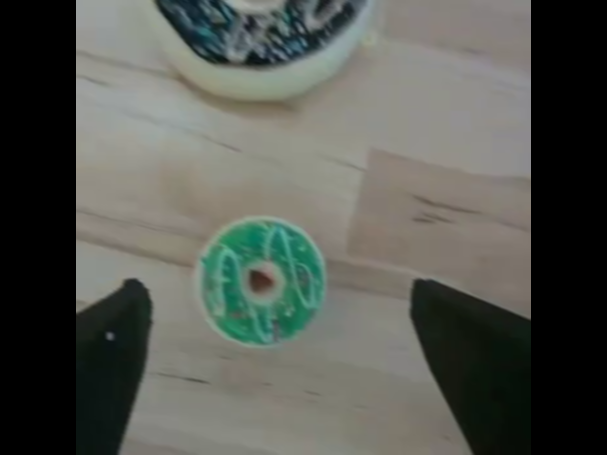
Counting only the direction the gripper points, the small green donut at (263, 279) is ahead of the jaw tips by four centimetres.
